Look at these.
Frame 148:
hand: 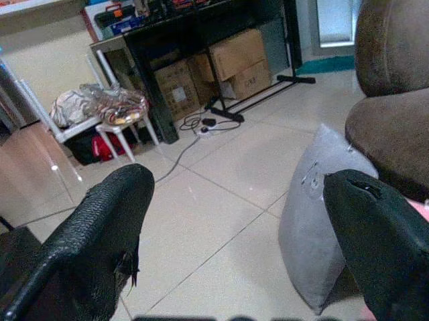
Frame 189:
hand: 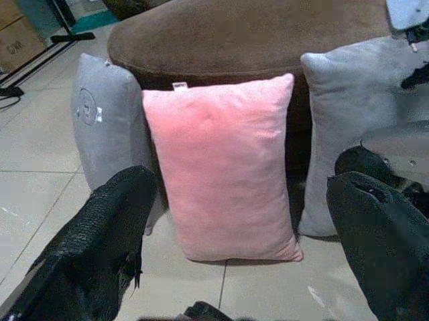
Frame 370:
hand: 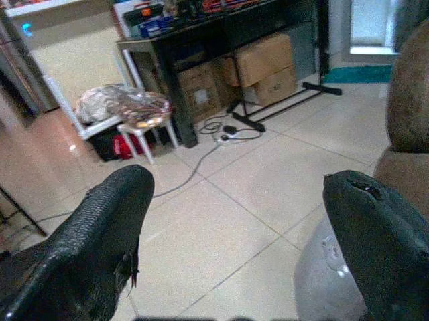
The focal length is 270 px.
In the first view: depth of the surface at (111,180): 8.2 centimetres
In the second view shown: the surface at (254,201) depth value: 51.4 centimetres
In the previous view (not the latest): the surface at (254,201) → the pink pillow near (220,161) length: 10.6 centimetres
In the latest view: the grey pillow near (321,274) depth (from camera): 63.3 centimetres
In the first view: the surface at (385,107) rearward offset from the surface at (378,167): 9.3 centimetres
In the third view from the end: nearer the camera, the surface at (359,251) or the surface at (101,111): the surface at (359,251)
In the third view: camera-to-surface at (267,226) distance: 110.2 centimetres
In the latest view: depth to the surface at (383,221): 7.1 centimetres
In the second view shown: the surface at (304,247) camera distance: 64.6 centimetres
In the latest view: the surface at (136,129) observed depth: 159.9 centimetres
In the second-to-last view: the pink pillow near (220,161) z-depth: 47.9 centimetres
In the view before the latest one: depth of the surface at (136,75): 58.5 centimetres
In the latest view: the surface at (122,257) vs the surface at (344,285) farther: the surface at (344,285)
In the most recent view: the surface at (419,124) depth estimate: 64.6 centimetres
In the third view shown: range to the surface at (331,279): 60.9 centimetres
